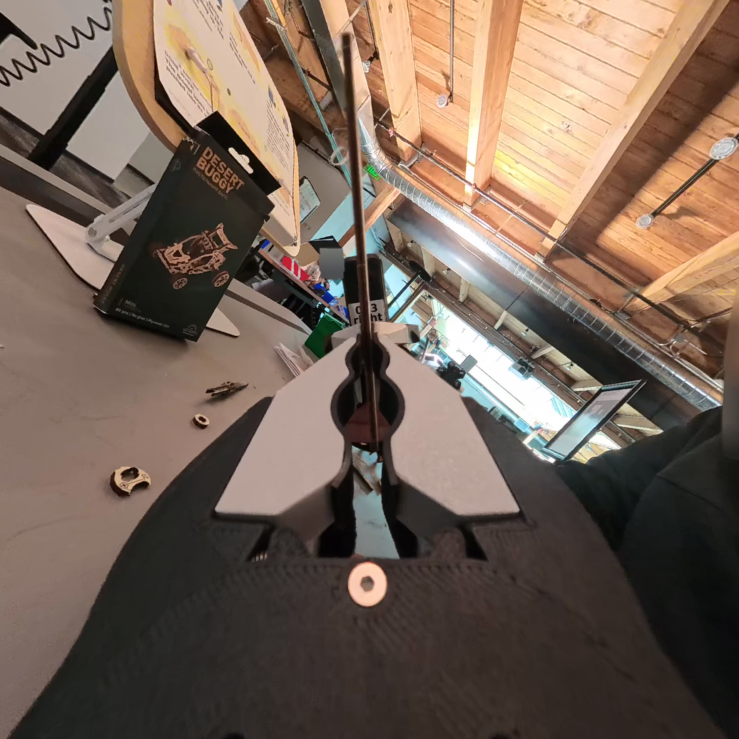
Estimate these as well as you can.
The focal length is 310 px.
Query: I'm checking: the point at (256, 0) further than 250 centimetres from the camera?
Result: yes
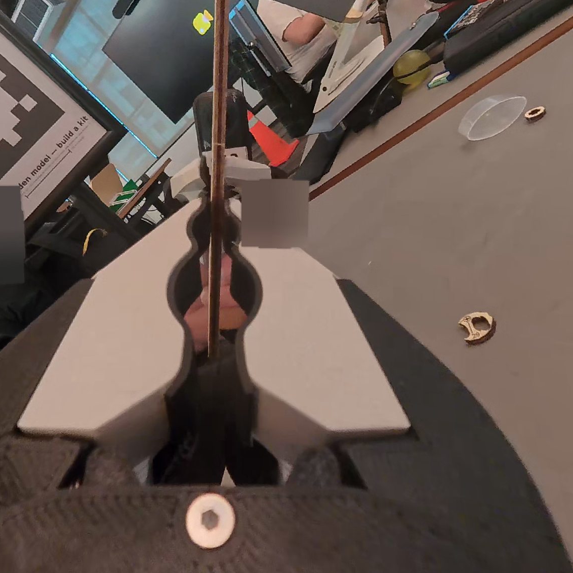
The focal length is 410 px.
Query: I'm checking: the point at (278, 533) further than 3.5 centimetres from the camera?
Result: yes
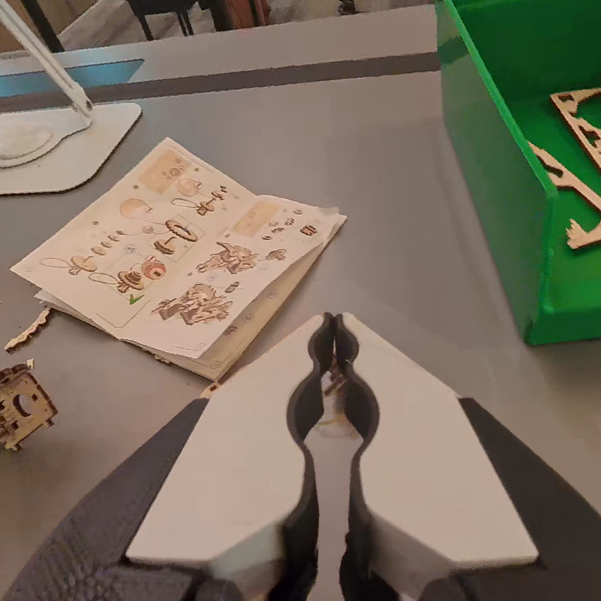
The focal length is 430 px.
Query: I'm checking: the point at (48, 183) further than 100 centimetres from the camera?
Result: no
